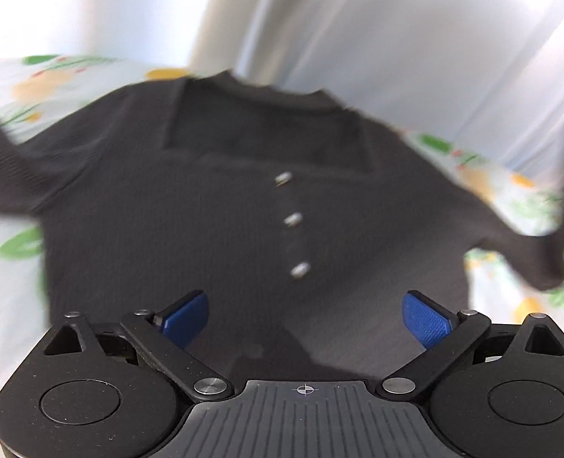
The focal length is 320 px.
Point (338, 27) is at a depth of 0.348 meters.
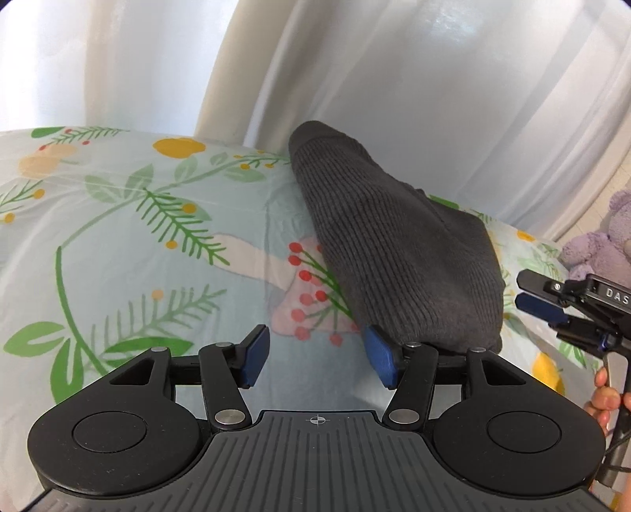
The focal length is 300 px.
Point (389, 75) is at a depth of 0.333 meters.
